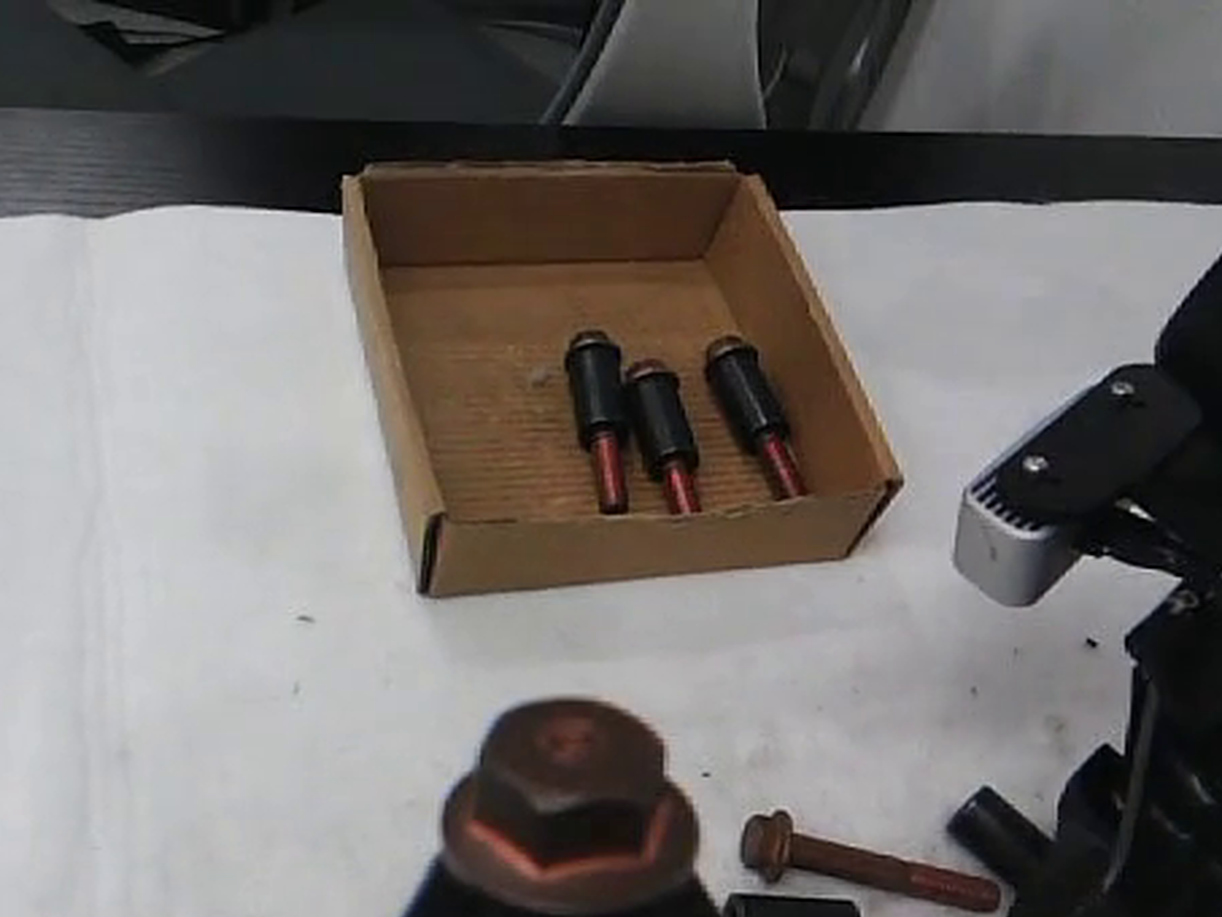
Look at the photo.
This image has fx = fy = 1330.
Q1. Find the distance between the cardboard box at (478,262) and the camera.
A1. ~19.8 inches

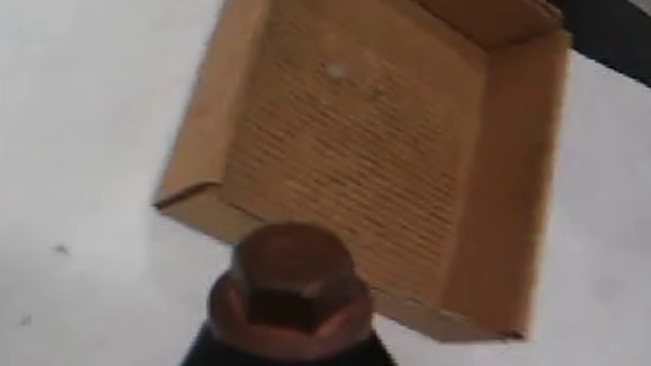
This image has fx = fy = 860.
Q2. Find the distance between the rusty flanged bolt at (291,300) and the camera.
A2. ~3.8 inches

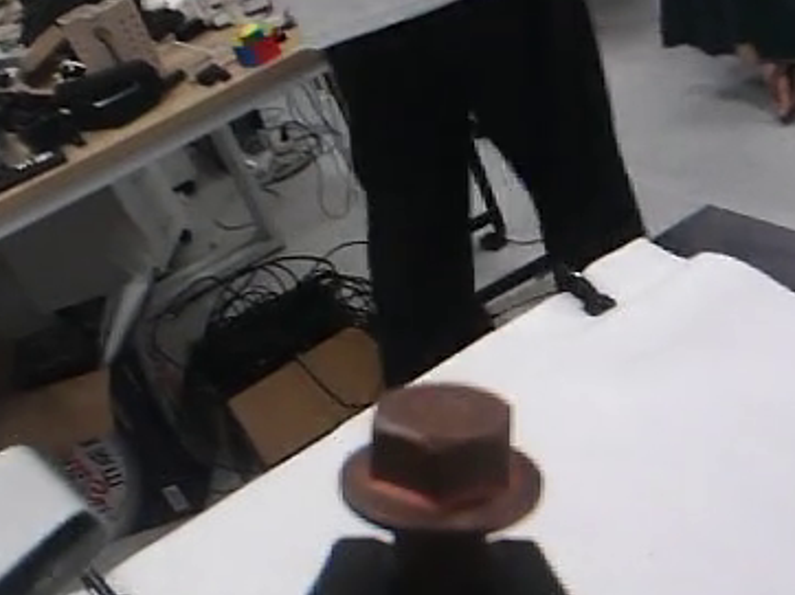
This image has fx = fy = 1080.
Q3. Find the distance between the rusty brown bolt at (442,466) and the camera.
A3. ~4.1 inches

